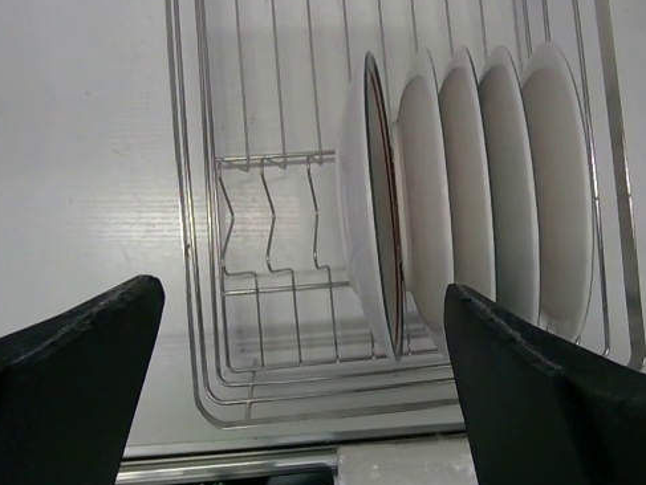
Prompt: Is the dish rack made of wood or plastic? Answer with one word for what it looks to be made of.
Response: Metal

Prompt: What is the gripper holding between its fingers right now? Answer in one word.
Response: Nothing

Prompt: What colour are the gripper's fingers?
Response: The gripper's fingers are black.

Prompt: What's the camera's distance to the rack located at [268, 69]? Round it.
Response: The range from the camera to the rack located at [268, 69] is 18 inches.

